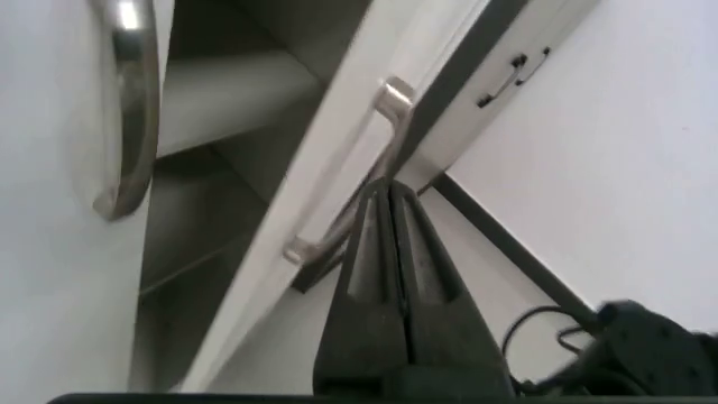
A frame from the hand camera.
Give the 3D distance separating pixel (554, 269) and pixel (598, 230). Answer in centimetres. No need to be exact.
~20 centimetres.
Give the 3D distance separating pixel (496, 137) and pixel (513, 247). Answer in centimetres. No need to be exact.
~39 centimetres.
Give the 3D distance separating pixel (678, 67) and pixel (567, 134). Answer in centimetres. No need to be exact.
~27 centimetres.
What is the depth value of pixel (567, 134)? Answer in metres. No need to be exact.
~1.03 metres.
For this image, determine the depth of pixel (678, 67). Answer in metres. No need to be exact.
~0.86 metres.
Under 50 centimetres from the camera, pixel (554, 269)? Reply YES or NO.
NO.
